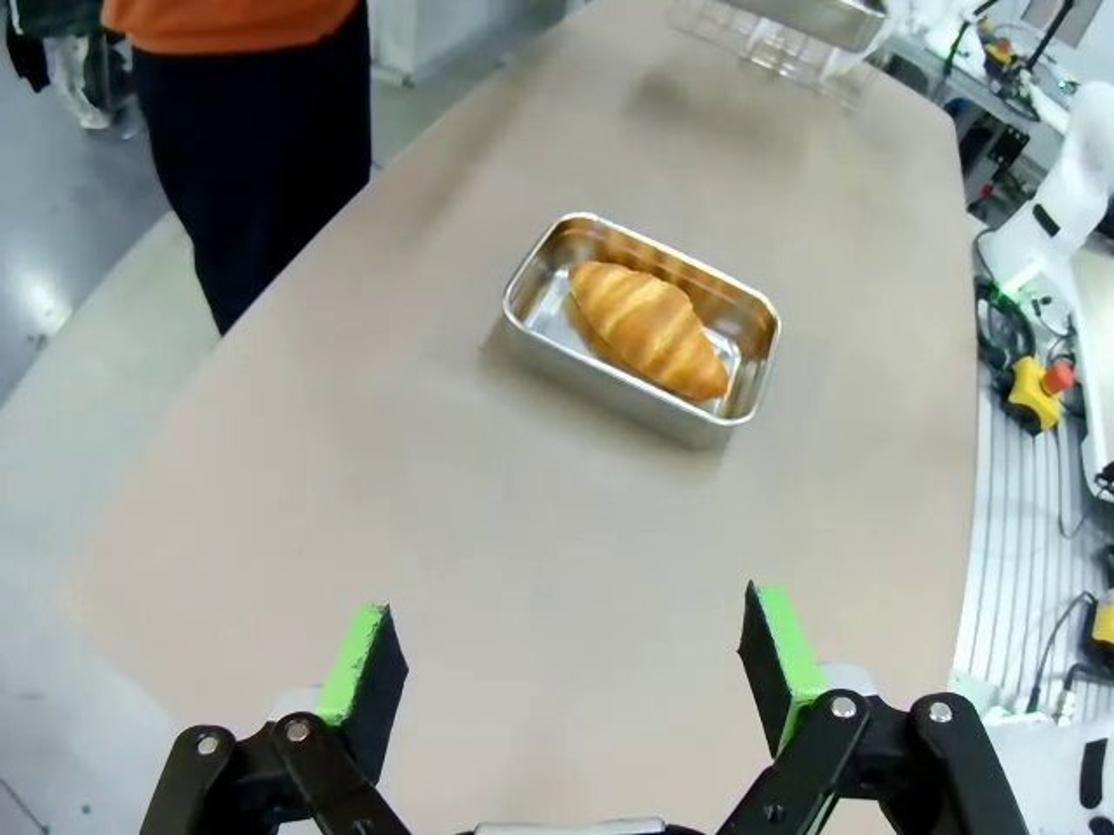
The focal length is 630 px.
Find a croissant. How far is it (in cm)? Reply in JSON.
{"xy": [639, 313], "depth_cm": 43.3}
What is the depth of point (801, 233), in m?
0.579
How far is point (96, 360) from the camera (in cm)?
121.6
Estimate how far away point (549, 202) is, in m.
0.526
